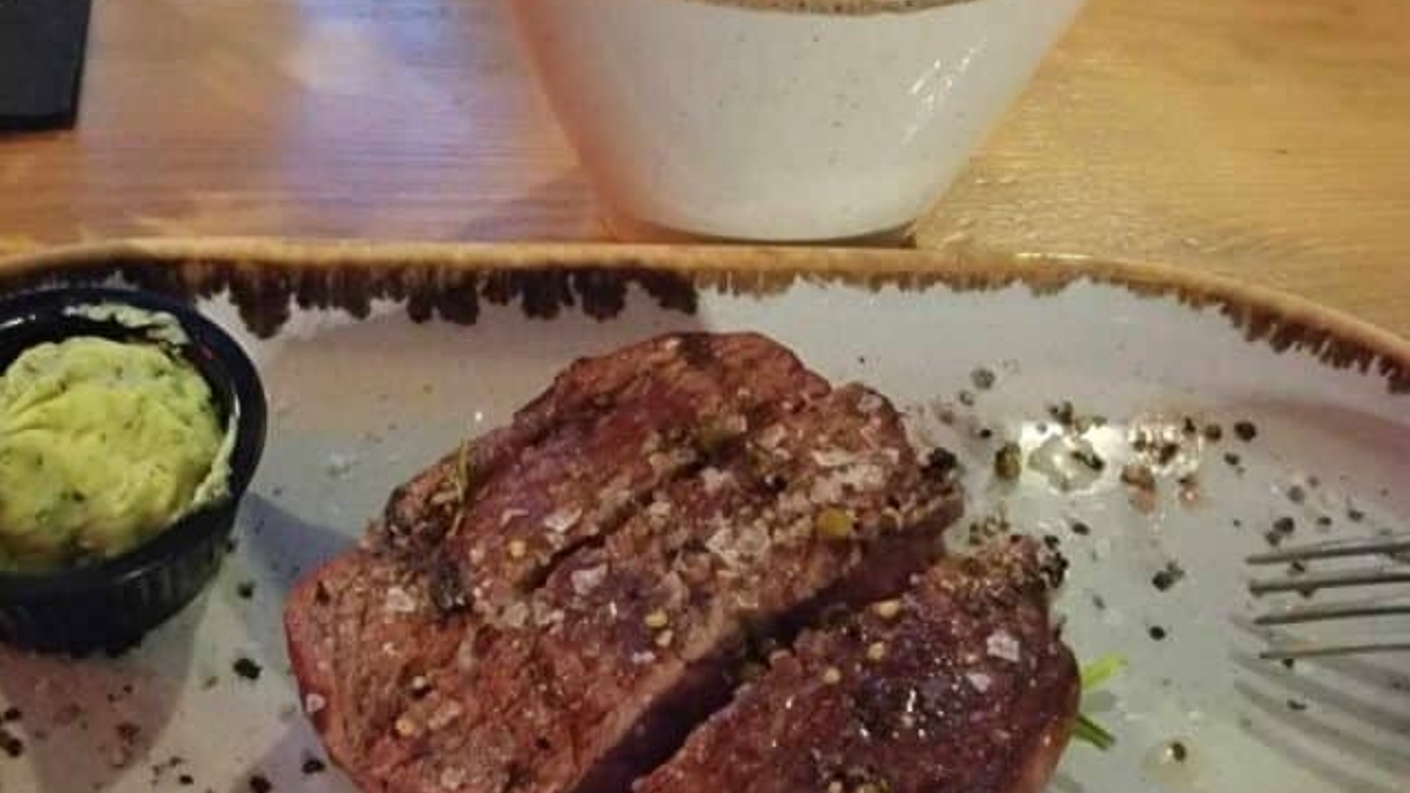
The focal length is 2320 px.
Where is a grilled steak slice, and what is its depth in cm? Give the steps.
Location: (602, 622)
Edges: (342, 763), (941, 454)
Size in pixels = sqrt((941 - 342)^2 + (763 - 454)^2) = 674 px
Actual size: about 10.7 cm
Depth = focal length * actual size / size in pixels = 2320 * 10.7 / 674 = 36.8 cm
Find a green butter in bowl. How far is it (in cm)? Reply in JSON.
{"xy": [78, 454], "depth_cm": 38.2}
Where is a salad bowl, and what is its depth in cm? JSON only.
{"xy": [761, 51], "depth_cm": 39.3}
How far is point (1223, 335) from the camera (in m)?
0.418
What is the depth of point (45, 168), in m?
0.490
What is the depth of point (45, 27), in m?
0.521
